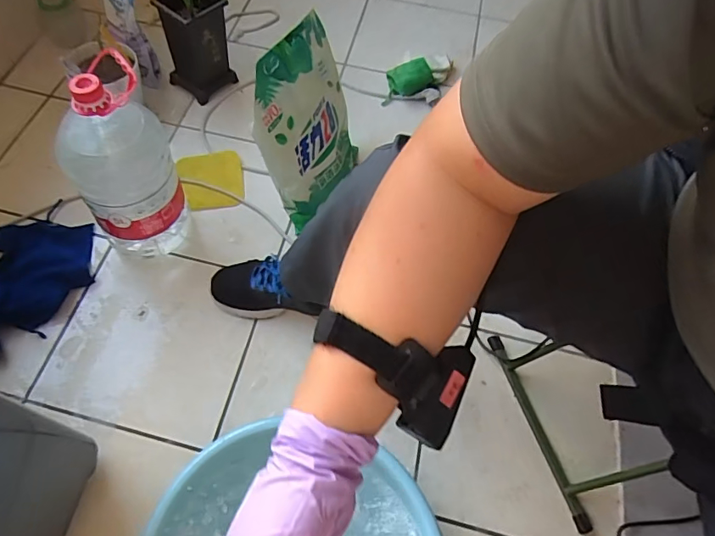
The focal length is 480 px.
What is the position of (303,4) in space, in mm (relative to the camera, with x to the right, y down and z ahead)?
(-151, -721, 1289)

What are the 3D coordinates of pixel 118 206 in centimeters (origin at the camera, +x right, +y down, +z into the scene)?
(-36.0, -9.3, 69.8)

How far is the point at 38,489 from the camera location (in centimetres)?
60.1

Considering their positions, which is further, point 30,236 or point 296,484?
point 30,236

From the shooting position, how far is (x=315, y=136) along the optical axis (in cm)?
85.0

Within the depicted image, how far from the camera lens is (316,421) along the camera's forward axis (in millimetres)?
286

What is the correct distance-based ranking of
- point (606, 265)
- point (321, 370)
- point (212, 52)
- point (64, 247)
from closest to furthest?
point (321, 370) → point (606, 265) → point (64, 247) → point (212, 52)

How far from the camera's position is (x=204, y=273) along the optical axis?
33.39 inches

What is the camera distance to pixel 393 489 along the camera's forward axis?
0.643 m

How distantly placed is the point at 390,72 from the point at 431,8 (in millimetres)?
416

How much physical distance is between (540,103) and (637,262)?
0.763 ft

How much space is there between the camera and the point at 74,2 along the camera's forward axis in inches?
39.92

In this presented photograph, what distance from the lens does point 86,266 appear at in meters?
0.805

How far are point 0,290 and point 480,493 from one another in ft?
2.635

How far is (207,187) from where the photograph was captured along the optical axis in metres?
0.936

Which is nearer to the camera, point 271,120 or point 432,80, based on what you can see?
point 271,120

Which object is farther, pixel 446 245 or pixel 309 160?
pixel 309 160

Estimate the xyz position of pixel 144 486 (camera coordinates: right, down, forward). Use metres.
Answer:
(-0.306, 0.311, 0.683)

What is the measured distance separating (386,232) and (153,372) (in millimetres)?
604

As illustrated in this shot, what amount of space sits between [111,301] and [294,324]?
0.320 meters

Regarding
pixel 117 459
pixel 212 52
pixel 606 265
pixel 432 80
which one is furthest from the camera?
pixel 432 80

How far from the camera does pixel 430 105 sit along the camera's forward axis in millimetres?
1122

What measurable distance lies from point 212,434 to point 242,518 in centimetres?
49.8
